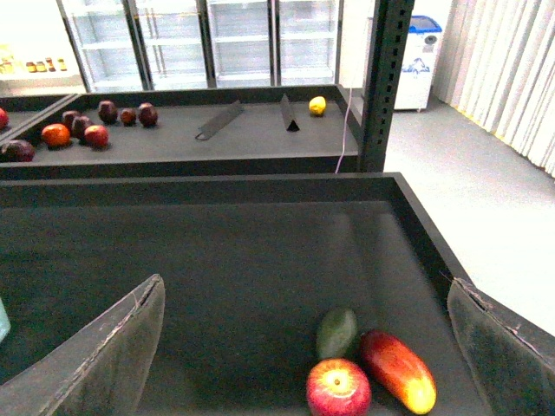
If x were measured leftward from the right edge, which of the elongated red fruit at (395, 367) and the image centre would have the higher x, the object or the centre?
the centre
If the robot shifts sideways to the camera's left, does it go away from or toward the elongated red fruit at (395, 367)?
away from
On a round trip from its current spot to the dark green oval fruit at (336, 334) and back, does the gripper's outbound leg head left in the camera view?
no
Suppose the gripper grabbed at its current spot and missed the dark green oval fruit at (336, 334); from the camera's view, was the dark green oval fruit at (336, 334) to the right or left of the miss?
right
